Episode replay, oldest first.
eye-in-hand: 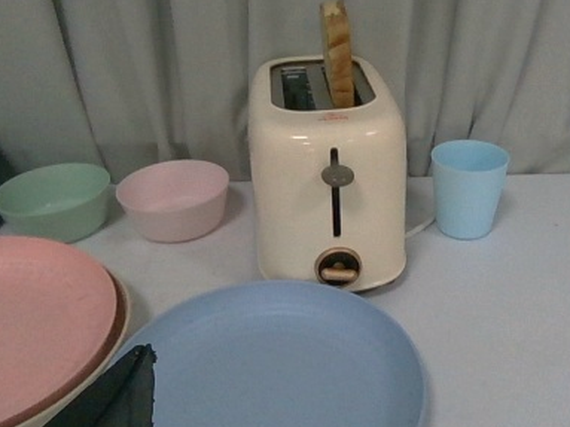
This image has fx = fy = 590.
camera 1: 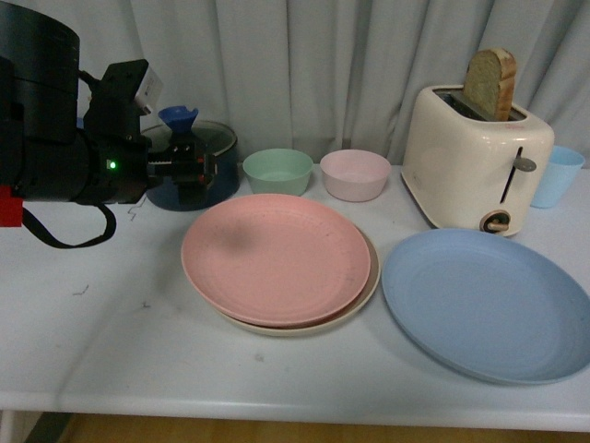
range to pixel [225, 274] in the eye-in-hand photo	57 centimetres
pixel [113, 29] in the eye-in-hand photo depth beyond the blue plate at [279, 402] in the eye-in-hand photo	21 centimetres
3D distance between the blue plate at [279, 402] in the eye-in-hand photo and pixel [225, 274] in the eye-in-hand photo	18 centimetres
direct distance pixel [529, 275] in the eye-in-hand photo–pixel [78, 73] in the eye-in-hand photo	52 centimetres
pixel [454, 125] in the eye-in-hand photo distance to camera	66 centimetres
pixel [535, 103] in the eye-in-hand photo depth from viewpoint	64 centimetres
